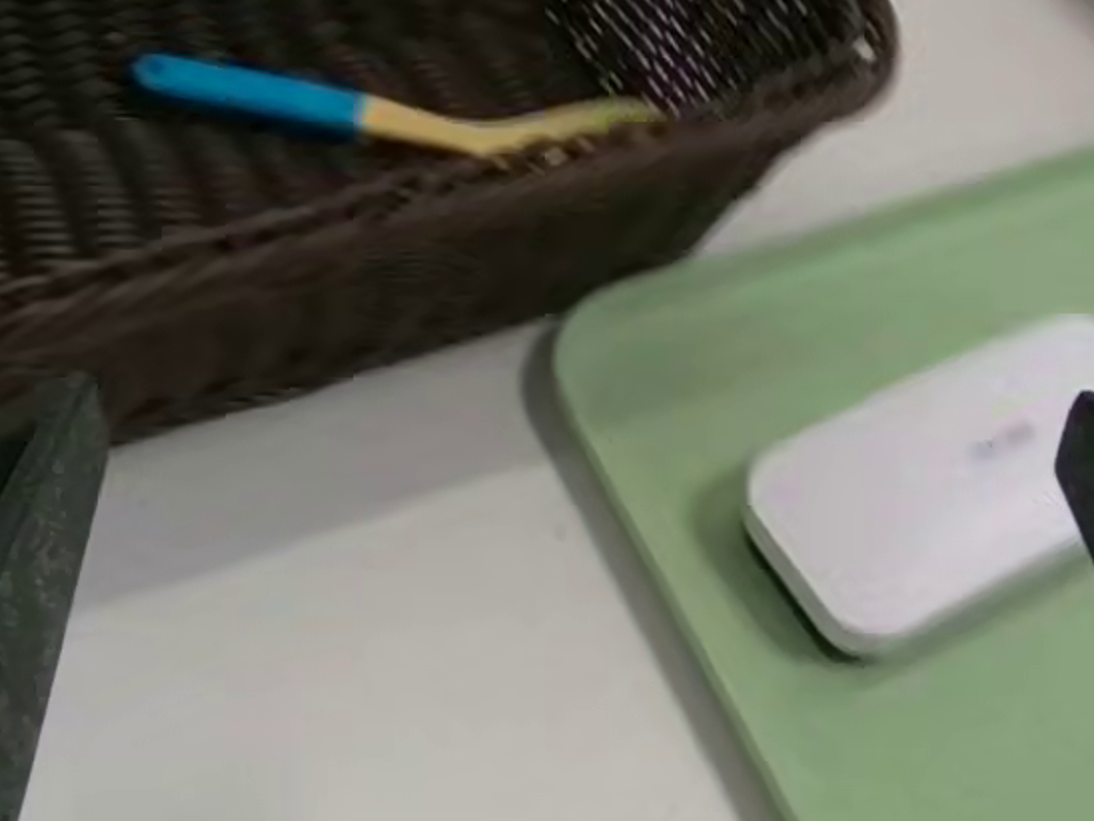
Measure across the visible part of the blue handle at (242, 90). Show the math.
True size: about 7.8 cm
Edge pixels: (133, 68), (359, 114)
Size in pixels = sqrt((359 - 133)^2 + (114 - 68)^2) = 231 px
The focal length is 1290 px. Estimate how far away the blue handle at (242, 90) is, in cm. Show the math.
Depth = focal length * true size / size in pixels = 1290 * 7.8 / 231 = 43.6 cm
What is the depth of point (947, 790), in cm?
31.4
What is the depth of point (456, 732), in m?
0.33
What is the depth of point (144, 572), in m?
0.35
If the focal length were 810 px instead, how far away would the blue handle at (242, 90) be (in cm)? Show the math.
Depth = focal length * true size / size in pixels = 810 * 7.8 / 231 = 27.4 cm
